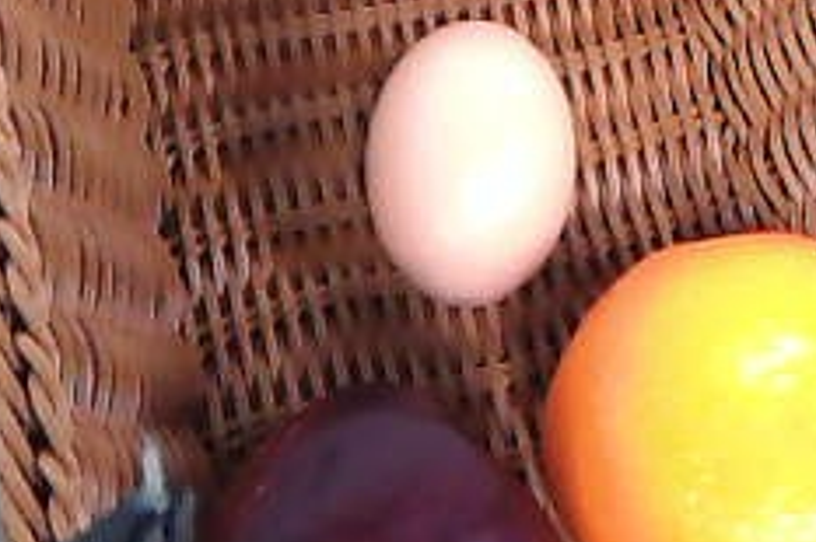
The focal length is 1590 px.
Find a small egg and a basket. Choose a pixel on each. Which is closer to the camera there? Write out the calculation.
Small egg: at (471, 141), depth: about 31.5 cm
Basket: at (159, 96), depth: about 35.3 cm
Depths: 31.5 < 35.3
Answer: small egg
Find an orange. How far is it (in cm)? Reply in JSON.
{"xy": [751, 386], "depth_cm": 28.0}
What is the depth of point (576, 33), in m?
0.375
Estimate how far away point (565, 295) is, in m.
0.349
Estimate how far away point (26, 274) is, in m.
0.279
